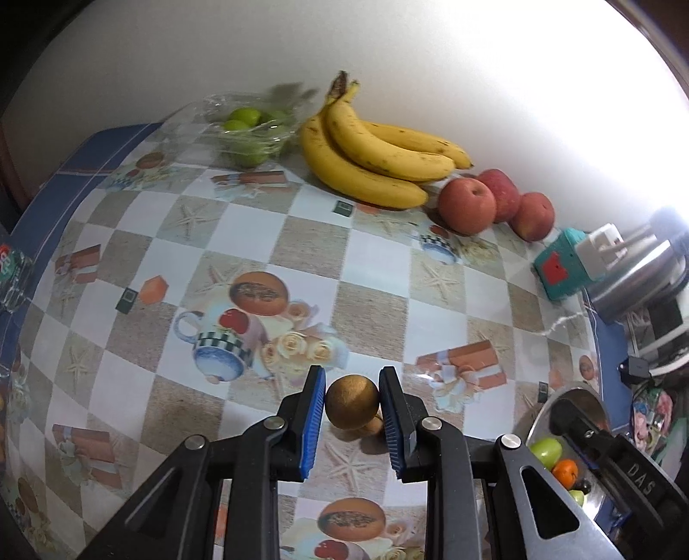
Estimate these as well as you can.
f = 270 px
Going by depth from the camera, is the round brown fruit at x=351, y=407 the nearer one relative to the teal box at x=562, y=269?
yes

What is the distance between the teal box at x=562, y=269 and the round brown fruit at x=351, y=407, measured point to point?
around 33.8 cm

Camera distance of the spot at pixel x=335, y=230?
around 25.8 cm

Work out how far the spot at pixel x=230, y=254 is from the camera's viewpoint.
around 22.4 cm

Determine the distance from the spot at pixel x=304, y=96 to the spot at pixel x=230, y=254.
around 27.2 cm

The spot at pixel x=385, y=292 or the spot at pixel x=287, y=520: which one is farther away from the camera?
the spot at pixel x=385, y=292

closer to camera: the spot at pixel x=200, y=382 or the spot at pixel x=304, y=96?
the spot at pixel x=200, y=382

Give an estimate of the distance between the spot at pixel x=385, y=292 and the spot at pixel x=335, y=230.
around 8.0 cm

